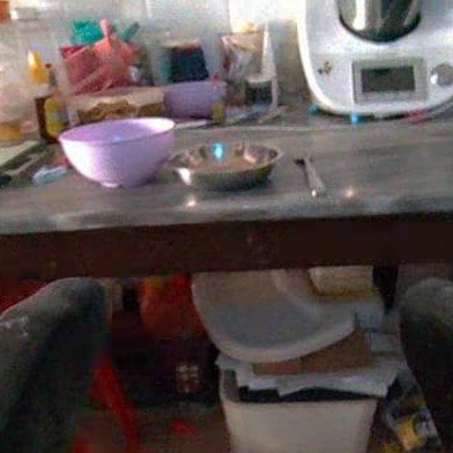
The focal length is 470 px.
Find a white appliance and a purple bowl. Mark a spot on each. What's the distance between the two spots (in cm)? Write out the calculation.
White appliance: pixel (385, 52), depth ≈ 81.4 cm
Purple bowl: pixel (117, 150), depth ≈ 52.2 cm
Gap across the image ≈ 46.9 cm
Depth gap = 81.4 - 52.2 = 29.2 cm
Straight-line distance = √(gap across the image² + depth gap²) = √(46.9² + 29.2²) = 55.2 cm
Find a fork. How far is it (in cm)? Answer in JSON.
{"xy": [309, 172], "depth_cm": 56.5}
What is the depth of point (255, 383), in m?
0.906
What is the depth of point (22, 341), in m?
0.070
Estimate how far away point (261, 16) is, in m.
0.963
